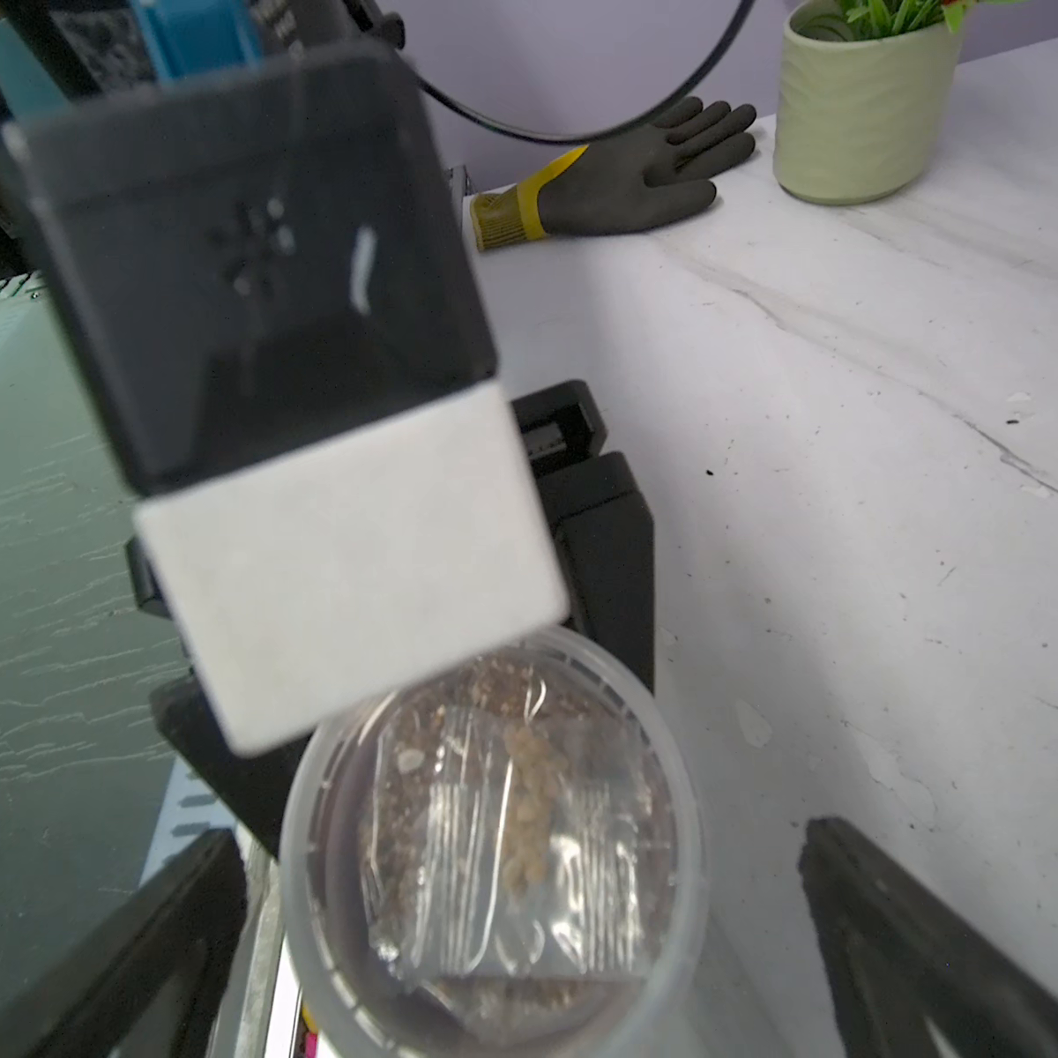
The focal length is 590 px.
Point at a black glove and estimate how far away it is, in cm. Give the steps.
Location: (630, 182)
Endpoints: (492, 248), (744, 130)
Size in the image = √((744 - 492)² + (248 - 130)²) = 278 px
True size ≈ 21.7 cm
Distance from the camera = focal length × true size / size in the image = 590 × 21.7 / 278 = 46.1 cm
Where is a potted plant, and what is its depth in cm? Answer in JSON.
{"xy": [866, 53], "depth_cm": 33.7}
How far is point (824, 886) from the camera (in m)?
0.090
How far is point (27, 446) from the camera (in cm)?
46.5
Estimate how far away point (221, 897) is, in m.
0.090
